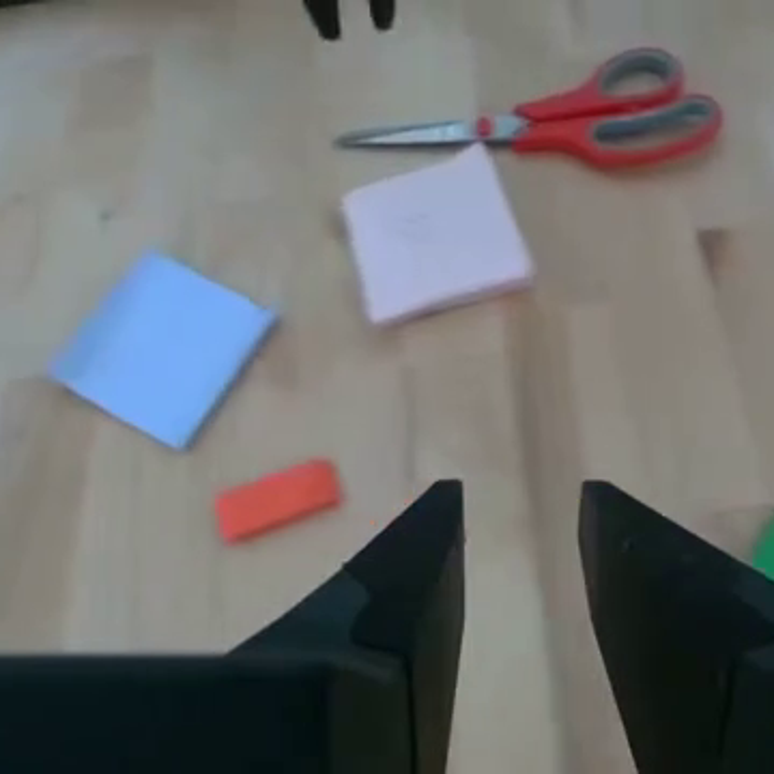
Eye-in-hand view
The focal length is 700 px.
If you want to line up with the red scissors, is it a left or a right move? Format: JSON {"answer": "right"}
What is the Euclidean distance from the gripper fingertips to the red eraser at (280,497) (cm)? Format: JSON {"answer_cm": 19.1}
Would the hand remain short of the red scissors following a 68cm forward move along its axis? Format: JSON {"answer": false}
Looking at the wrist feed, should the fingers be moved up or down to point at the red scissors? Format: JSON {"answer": "up"}
